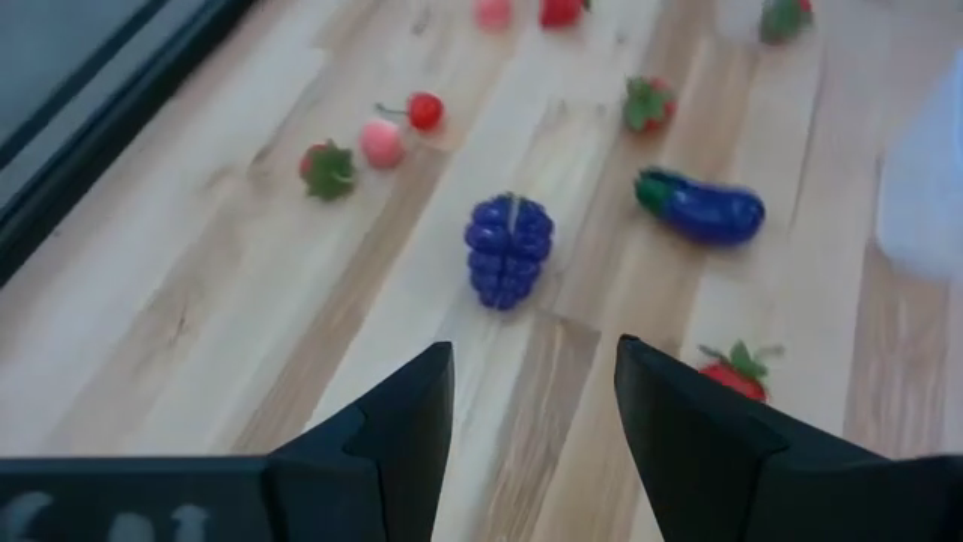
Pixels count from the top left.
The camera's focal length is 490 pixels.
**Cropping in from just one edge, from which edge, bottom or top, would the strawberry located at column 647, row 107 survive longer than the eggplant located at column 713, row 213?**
bottom

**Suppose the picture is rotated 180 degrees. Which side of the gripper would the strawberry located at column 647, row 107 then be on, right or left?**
left

